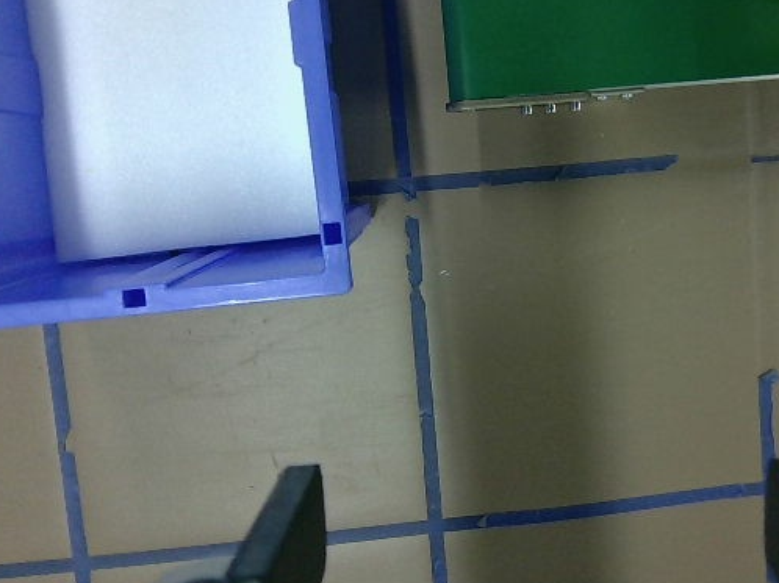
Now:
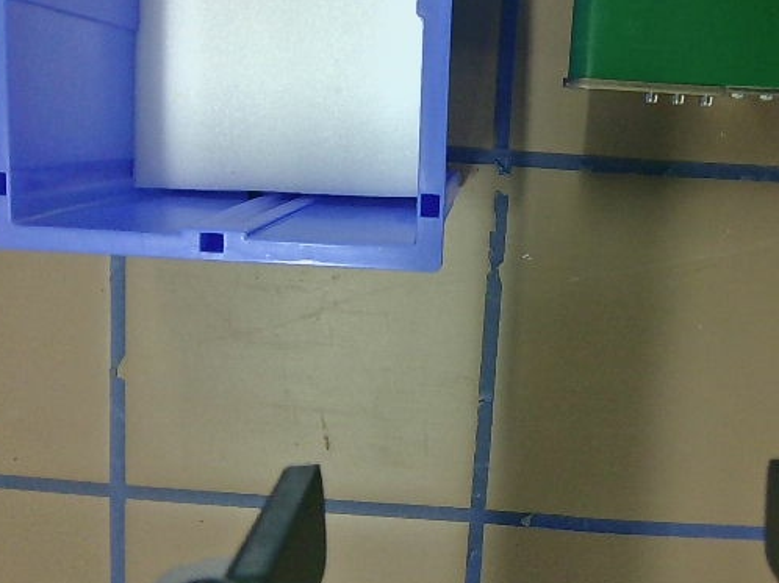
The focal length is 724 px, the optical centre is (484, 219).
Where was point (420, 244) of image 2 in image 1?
[328, 270]
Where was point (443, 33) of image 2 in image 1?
[321, 78]
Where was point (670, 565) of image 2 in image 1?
[623, 540]
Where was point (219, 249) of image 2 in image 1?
[142, 303]
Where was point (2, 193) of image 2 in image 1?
out of view
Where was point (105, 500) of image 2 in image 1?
[70, 576]
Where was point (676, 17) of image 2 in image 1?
[534, 36]
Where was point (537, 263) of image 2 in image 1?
[454, 277]
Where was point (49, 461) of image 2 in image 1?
[8, 547]
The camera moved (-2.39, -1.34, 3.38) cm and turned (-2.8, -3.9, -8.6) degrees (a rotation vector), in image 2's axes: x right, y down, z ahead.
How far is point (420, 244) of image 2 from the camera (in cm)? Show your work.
Match in image 1: (328, 270)
Lens distortion: small
With the camera's turn undone = (328, 270) rotated by (2.8, 3.9, 8.6) degrees = (376, 214)
Parallax in x = 376 - 420 = -44 px
Pixels from centre = 376 - 484 = -108 px
Depth = (focal length * move right - pixels from centre * move ahead) / parallax = (724 * (-2.39) - (-108) * 3.38) / (-44) = (-1730.36 - (-365.04)) / (-44) = -1365.32 / (-44) = 31.0 cm
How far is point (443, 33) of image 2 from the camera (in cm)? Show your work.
Match in image 1: (321, 78)
Lens distortion: small
With the camera's turn undone = (321, 78) rotated by (2.8, 3.9, 8.6) degrees = (396, 24)
Parallax in x = 396 - 443 = -47 px
Pixels from centre = 396 - 484 = -88 px
Depth = (focal length * move right - pixels from centre * move ahead) / parallax = (724 * (-2.39) - (-88) * 3.38) / (-47) = (-1730.36 - (-297.44)) / (-47) = -1432.92 / (-47) = 30.5 cm
